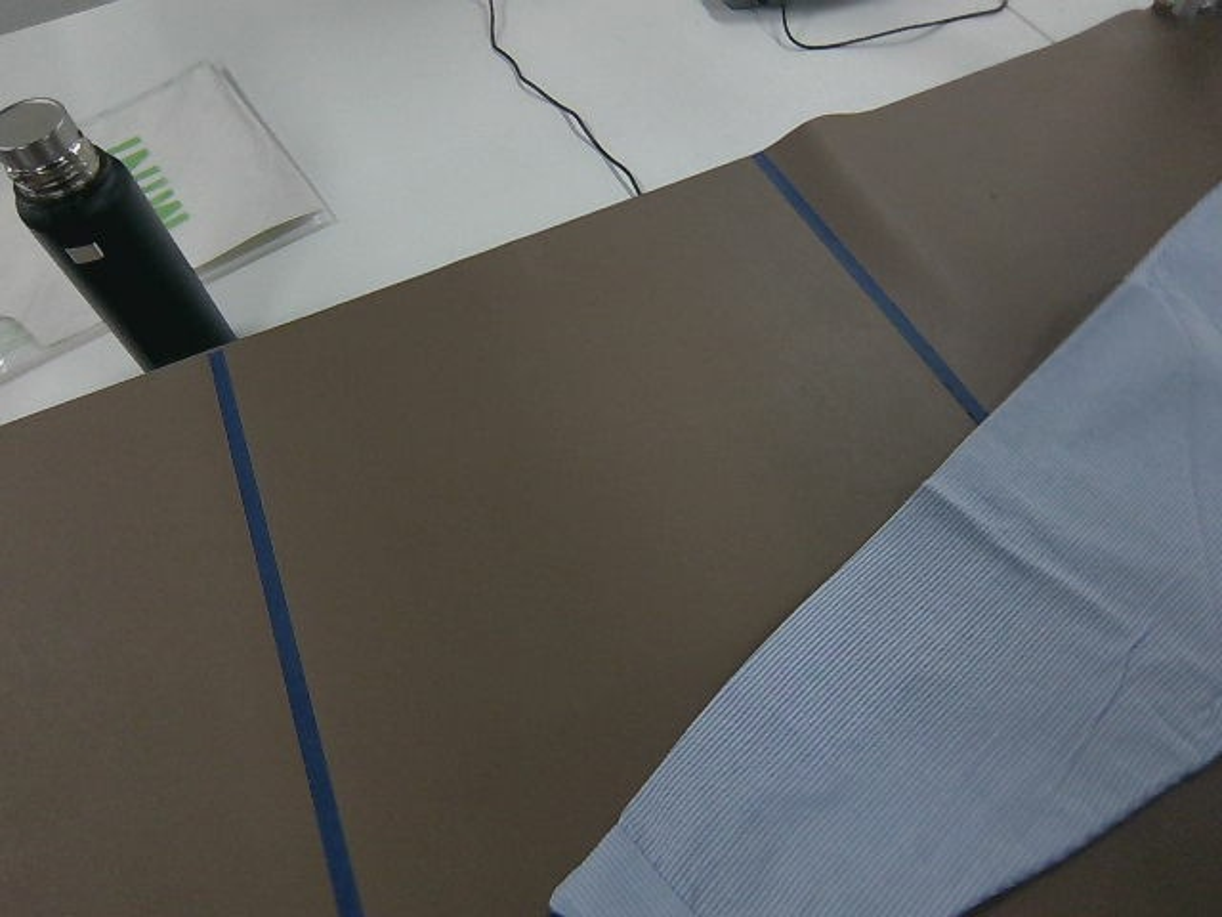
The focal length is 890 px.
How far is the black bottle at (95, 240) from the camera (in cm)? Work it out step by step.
True size ≈ 6.0 cm
Opposite edges: (62, 266), (147, 202)
Size in pixels = √((147 - 62)² + (266 - 202)²) = 106 px
Depth = focal length · true size / size in pixels = 890 · 6.0 / 106 = 50.4 cm
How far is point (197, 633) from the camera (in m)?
0.413
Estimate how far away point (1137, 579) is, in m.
0.412
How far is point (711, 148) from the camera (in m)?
0.779
